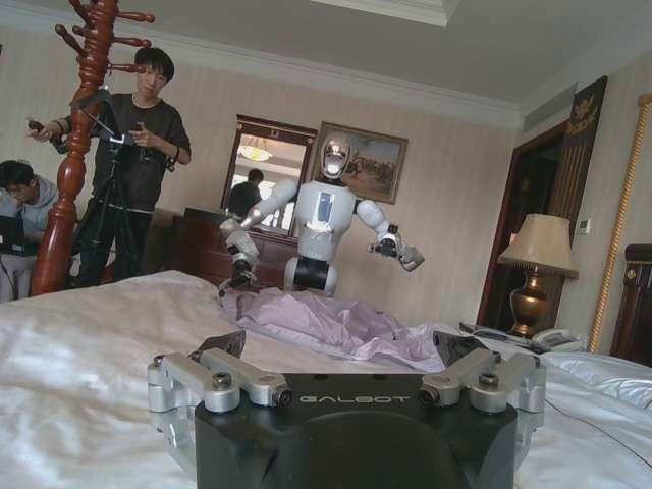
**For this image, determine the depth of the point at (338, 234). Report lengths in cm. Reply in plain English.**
From the viewpoint of this photo, the point at (338, 234) is 198.1 centimeters away.

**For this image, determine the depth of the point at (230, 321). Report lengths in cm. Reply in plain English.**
From the viewpoint of this photo, the point at (230, 321) is 115.7 centimeters away.

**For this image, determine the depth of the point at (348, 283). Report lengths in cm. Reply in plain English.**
From the viewpoint of this photo, the point at (348, 283) is 370.2 centimeters away.

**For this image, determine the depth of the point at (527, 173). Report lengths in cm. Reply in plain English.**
From the viewpoint of this photo, the point at (527, 173) is 349.6 centimeters away.

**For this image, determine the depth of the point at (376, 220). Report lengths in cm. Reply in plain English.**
From the viewpoint of this photo, the point at (376, 220) is 195.4 centimeters away.

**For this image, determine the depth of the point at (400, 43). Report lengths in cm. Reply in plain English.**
From the viewpoint of this photo, the point at (400, 43) is 302.5 centimeters away.

